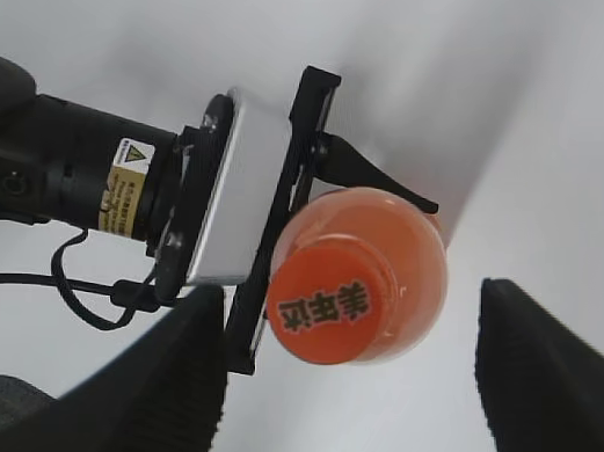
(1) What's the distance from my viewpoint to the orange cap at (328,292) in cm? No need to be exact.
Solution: 13 cm
